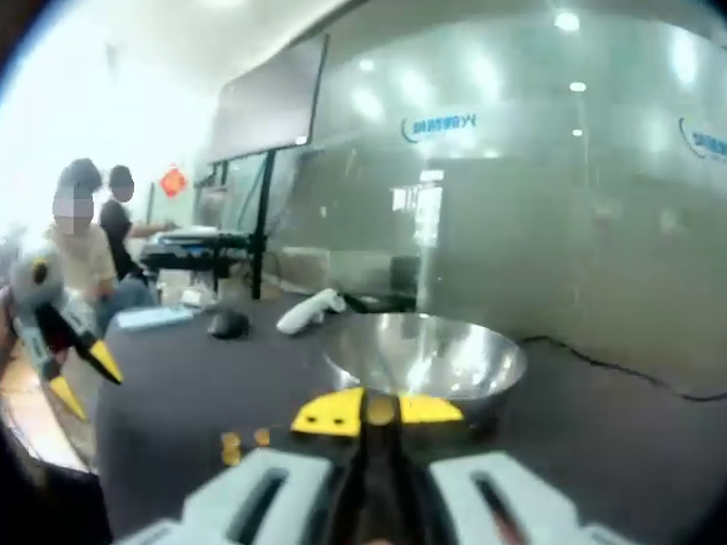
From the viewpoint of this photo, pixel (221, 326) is 41 centimetres away.
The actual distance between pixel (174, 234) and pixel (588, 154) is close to 110 centimetres.
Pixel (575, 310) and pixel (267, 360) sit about 61 centimetres from each other.
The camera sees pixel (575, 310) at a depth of 43 centimetres.
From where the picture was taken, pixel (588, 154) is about 38 centimetres away.
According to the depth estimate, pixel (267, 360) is 36 centimetres from the camera.
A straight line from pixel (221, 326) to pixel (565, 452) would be 53 centimetres long.
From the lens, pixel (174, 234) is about 63 centimetres away.
